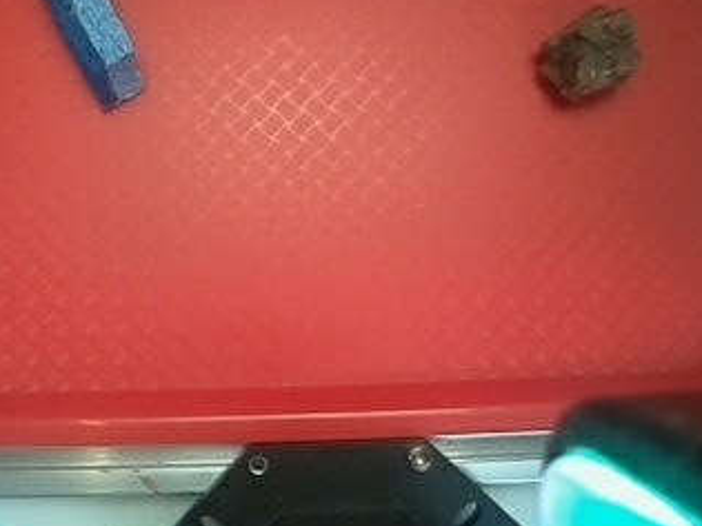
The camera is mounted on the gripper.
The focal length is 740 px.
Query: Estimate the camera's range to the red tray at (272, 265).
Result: Looking through the camera, the red tray at (272, 265) is about 30.2 cm away.
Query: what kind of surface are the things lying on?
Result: they're on a red surface with a woven-looking texture.
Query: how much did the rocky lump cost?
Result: i can't tell what it cost from a photo.
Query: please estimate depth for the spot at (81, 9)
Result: The camera sees the spot at (81, 9) at a depth of 28.1 cm.
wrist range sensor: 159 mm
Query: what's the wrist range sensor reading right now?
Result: the wrist range sensor reads 159 mm.
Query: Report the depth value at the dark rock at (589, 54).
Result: The estimated depth of the dark rock at (589, 54) from the camera is 30.7 cm.
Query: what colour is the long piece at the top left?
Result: it's blue
